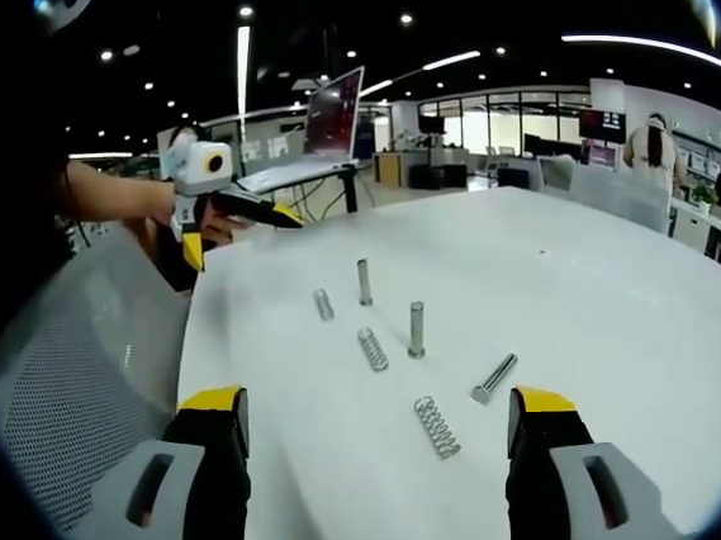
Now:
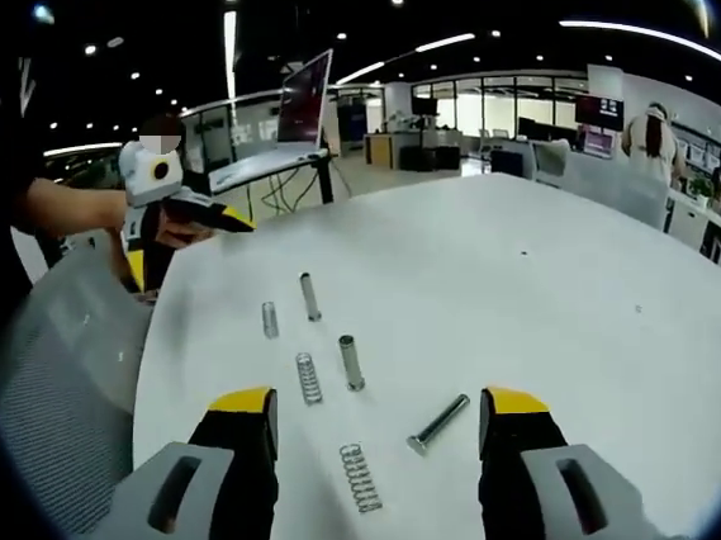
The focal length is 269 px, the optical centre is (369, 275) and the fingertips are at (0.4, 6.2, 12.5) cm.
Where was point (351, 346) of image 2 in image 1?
[420, 313]
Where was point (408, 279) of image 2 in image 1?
[446, 271]
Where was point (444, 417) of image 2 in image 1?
[500, 371]
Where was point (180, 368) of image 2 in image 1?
[228, 352]
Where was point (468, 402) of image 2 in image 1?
[516, 360]
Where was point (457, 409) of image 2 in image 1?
[508, 365]
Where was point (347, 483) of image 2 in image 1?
[425, 433]
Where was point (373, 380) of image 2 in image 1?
[431, 349]
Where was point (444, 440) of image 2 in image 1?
[501, 391]
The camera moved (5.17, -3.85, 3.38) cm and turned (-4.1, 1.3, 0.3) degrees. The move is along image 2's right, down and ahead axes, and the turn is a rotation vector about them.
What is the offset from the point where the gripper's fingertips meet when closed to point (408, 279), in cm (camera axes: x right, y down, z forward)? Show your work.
Match in image 1: (446, 271)
Lens distortion: small
Corrected for the turn = (446, 271) rotated by (4.1, -1.3, -0.3) degrees = (440, 251)
Parallax in x = 440 − 408 = 32 px
Pixels from centre = 440 − 369 = 71 px
Depth = (focal length × move right − pixels from centre × move ahead) / parallax = (269 × 5.17 − 71 × 3.38) / 32 = (1390.73 − 239.98) / 32 = 1150.75 / 32 = 36.0 cm
Right of the camera = (x − centre x) × depth / focal length = (408 − 369) × 36.0 / 269 = 5.2 cm
Down from the camera = (y − centre y) × depth / focal length = (279 − 275) × 36.0 / 269 = 0.5 cm
Offset = (right, down, depth) − fingertips = (5.2, 0.5, 36.0) − (0.4, 6.2, 12.5) = (4.8, -5.7, 23.5) cm
Is that point where the fingertips would close? no
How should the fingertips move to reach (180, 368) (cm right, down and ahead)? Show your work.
Match in image 1: (228, 352)
Lens distortion: too large to triangulate
Estimated depth ≈ 23.5 cm
Right of the camera ≈ -21.3 cm
Down from the camera ≈ 10.5 cm
Offset = (right, down, depth) − fingertips = (-21.3, 10.5, 23.5) − (0.4, 6.2, 12.5) = (-21.7, 4.3, 11.0) cm
Is that point where the fingertips would close? no
